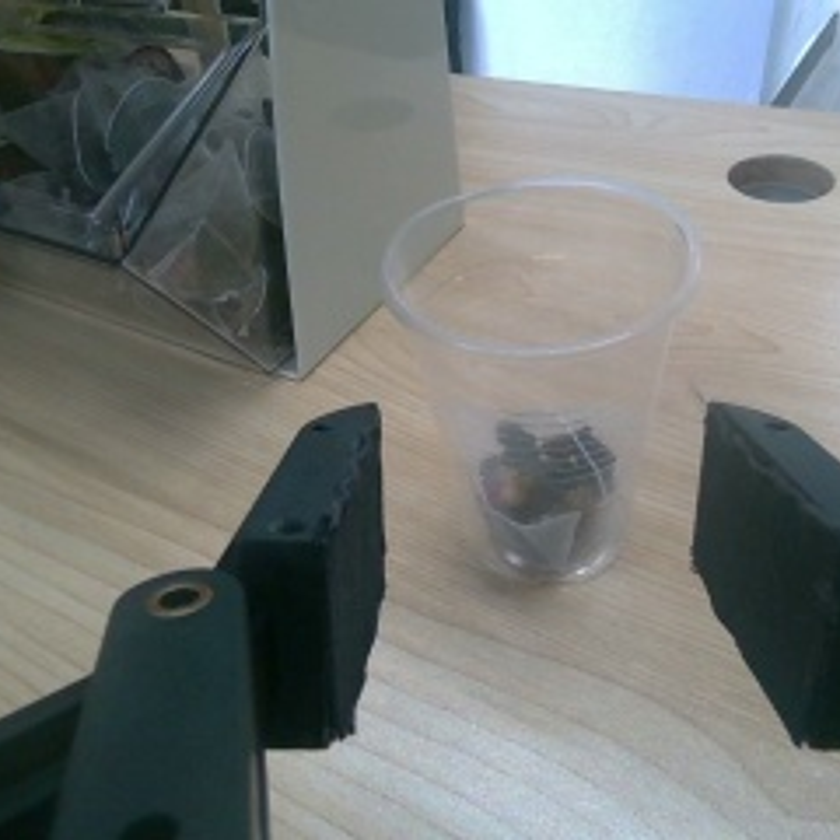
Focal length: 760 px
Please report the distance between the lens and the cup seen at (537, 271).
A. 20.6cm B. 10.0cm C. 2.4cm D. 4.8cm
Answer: A
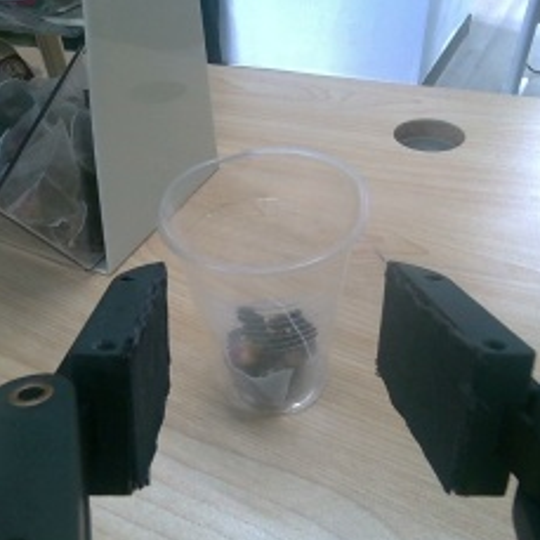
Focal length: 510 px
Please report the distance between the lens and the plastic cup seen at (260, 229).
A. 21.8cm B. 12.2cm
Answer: A
